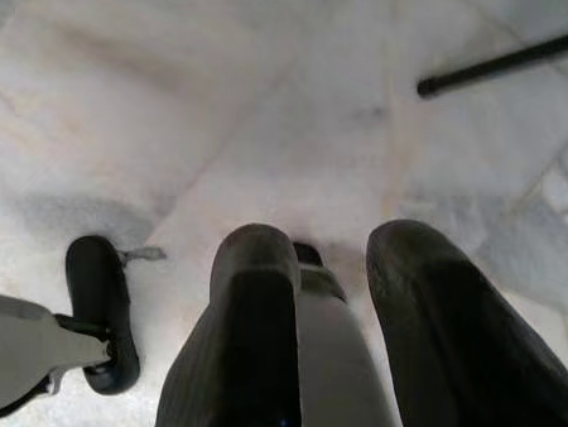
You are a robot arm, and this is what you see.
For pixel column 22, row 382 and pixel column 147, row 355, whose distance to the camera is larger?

pixel column 147, row 355

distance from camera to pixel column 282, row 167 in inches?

24.7

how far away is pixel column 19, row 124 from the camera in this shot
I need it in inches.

24.6

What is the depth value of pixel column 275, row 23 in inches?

24.7

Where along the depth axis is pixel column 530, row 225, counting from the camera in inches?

25.1

